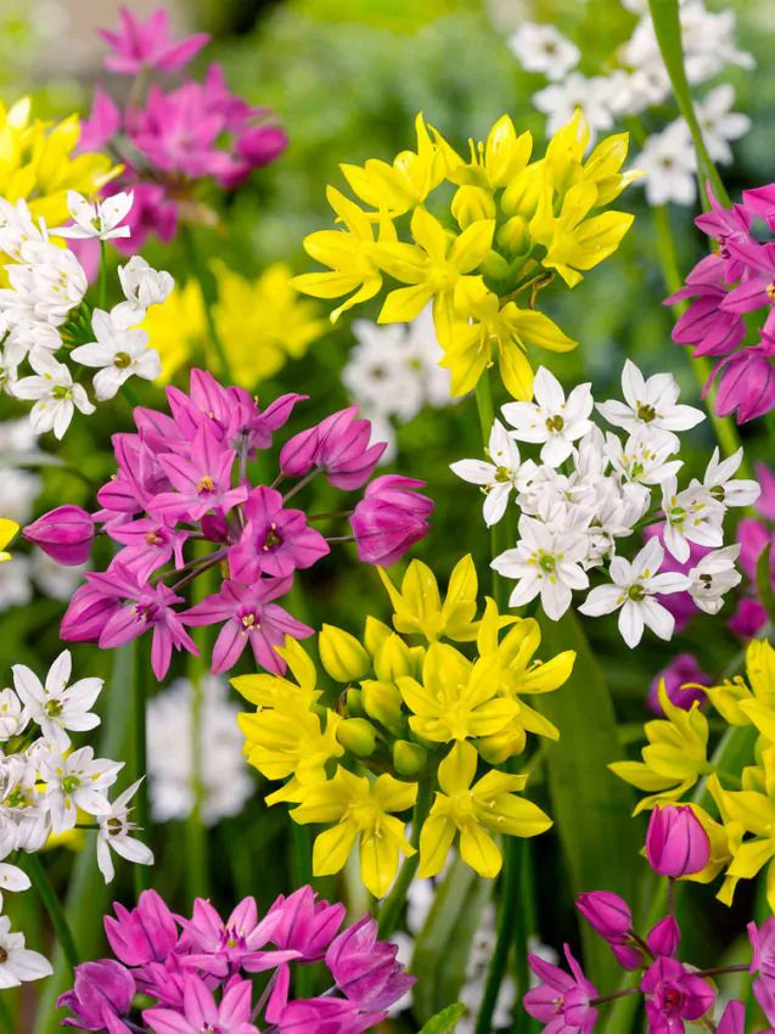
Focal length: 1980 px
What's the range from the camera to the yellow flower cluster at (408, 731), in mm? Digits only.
321
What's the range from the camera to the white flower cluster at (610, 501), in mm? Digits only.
309
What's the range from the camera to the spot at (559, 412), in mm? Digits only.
315
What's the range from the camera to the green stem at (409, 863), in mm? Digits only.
326
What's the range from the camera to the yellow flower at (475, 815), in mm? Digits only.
309
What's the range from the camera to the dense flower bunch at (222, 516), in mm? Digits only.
312
